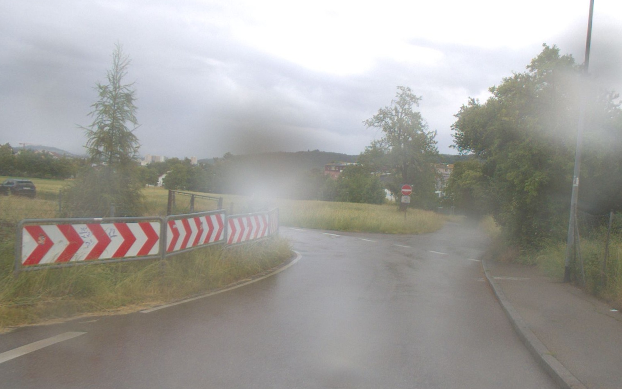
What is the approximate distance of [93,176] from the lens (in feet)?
73.8

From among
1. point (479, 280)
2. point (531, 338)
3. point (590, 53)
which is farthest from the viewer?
point (479, 280)

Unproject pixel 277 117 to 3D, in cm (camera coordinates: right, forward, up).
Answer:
(-174, 3496, 388)

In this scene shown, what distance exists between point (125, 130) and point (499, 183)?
13002 millimetres

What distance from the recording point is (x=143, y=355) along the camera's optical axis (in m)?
6.67

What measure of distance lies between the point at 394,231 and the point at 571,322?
26.3 m

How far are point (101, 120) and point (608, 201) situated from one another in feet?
56.0

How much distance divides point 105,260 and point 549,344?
251 inches

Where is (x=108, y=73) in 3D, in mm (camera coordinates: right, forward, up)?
(-6988, 23327, 3993)

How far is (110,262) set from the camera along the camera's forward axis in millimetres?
12005

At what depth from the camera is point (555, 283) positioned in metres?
14.1

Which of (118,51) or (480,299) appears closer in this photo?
(480,299)

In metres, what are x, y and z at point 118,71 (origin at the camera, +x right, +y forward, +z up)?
(-6.62, 23.18, 4.04)

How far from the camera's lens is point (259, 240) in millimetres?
15142

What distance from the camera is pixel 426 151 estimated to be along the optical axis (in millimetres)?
55203

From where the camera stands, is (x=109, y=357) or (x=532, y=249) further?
(x=532, y=249)

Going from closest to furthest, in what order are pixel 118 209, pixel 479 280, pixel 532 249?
pixel 479 280 → pixel 532 249 → pixel 118 209

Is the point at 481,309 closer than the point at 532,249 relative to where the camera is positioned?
Yes

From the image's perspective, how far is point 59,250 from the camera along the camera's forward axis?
9.27m

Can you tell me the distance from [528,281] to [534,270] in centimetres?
338

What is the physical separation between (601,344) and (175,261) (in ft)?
23.1

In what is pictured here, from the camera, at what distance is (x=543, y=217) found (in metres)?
20.1

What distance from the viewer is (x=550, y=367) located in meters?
6.38
